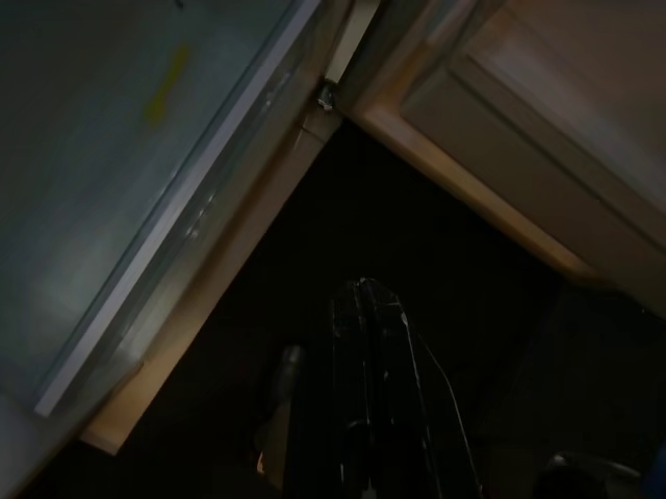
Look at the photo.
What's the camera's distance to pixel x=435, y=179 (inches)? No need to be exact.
28

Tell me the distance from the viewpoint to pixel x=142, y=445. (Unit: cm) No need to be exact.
67

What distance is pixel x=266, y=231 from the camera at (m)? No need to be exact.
0.70

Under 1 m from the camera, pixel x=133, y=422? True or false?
True

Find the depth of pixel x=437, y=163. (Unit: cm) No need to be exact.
68

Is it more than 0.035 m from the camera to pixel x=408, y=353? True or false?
True

